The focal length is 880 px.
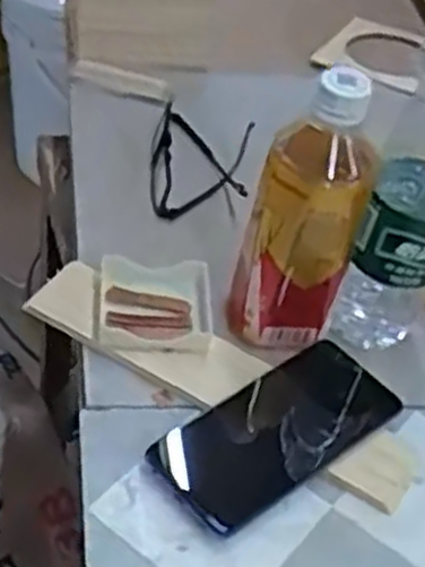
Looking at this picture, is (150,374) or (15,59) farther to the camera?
(15,59)

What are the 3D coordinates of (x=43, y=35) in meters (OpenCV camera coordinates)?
(-0.295, -0.424, 1.573)

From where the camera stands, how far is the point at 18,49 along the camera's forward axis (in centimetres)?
164.8

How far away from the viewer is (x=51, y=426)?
1020 mm

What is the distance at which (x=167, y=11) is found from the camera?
826mm

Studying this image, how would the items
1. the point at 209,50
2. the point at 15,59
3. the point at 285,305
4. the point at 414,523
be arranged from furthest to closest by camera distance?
the point at 15,59 → the point at 209,50 → the point at 285,305 → the point at 414,523

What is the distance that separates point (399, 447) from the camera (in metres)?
0.560

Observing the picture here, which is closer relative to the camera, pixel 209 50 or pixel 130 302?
pixel 130 302

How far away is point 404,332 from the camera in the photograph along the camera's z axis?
0.631 m

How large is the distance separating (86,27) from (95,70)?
0.052 m

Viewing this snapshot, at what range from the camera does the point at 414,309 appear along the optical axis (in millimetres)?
661

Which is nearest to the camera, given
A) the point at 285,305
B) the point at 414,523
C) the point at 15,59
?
the point at 414,523

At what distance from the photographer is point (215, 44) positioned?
820mm

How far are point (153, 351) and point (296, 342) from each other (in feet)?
0.332

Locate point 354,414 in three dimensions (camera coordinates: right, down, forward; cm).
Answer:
(10.8, 10.1, 68.3)

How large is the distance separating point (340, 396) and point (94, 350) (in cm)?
20.0

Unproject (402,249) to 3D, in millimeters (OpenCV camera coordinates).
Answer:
(116, -19, 563)

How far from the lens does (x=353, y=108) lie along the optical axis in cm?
51.1

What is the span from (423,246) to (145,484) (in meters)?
0.222

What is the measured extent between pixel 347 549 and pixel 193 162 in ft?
1.249

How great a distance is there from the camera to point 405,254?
565 millimetres

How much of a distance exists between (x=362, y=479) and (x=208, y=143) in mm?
357

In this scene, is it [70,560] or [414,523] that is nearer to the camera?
[414,523]
